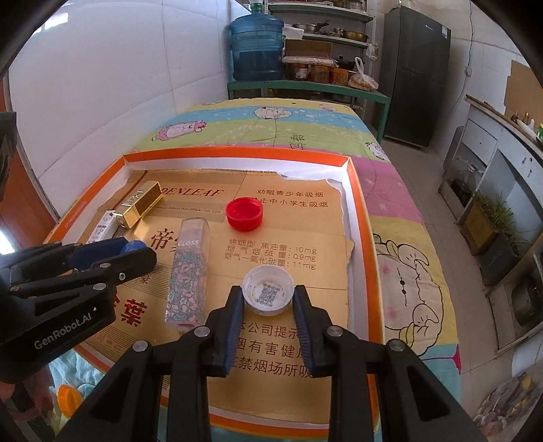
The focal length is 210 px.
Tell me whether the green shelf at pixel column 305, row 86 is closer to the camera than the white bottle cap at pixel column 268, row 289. nope
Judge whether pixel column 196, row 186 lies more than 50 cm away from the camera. nope
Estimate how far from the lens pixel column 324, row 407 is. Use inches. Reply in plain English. Pixel column 324, row 407 lies at roughly 3.3 in from the camera.
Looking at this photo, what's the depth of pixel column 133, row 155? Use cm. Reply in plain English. From the viewpoint of this photo, pixel column 133, row 155 is 22.7 cm away.
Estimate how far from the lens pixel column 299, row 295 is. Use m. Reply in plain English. The range from the camera to pixel column 299, row 295 is 0.108 m.
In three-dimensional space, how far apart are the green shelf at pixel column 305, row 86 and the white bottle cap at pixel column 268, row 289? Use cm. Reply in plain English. distance from the green shelf at pixel column 305, row 86 to the white bottle cap at pixel column 268, row 289 is roughly 101.2 cm
